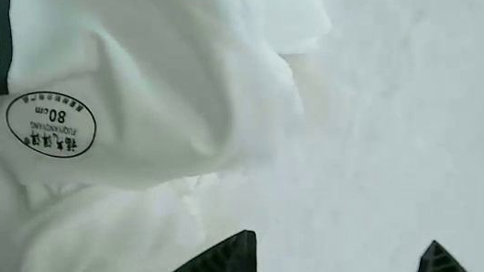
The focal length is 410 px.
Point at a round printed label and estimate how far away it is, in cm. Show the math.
Location: (52, 125)
Edge pixels: (43, 154), (58, 92)
Apparent size = sqrt((58 - 43)**2 + (154 - 92)**2) = 64 px
True size ~ 2.6 cm
Distance = focal length * true size / apparent size = 410 * 2.6 / 64 = 16.7 cm
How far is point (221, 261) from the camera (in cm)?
11.8
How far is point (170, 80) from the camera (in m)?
0.17
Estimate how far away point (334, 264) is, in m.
0.20
